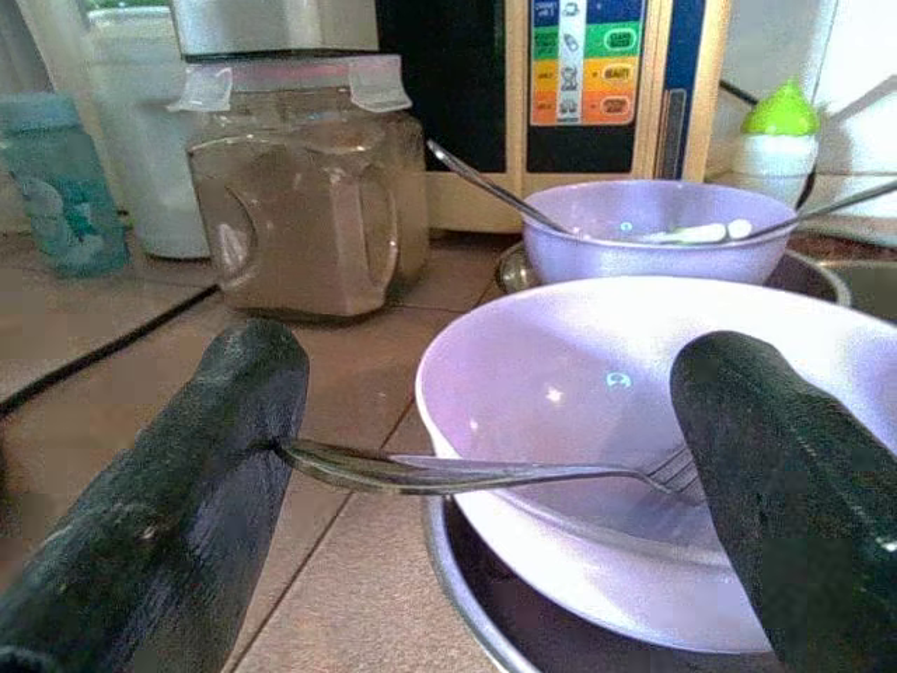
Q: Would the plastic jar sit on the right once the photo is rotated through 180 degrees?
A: Yes.
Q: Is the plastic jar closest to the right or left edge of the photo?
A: Left.
